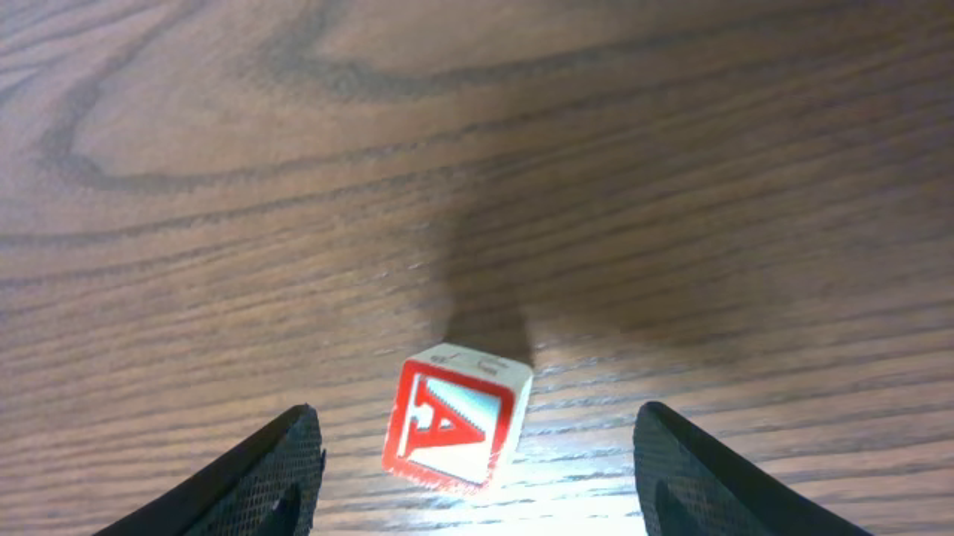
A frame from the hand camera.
fingertips to the soccer-ball block at (x=458, y=410) under 0.01m? Yes or no?
=> no
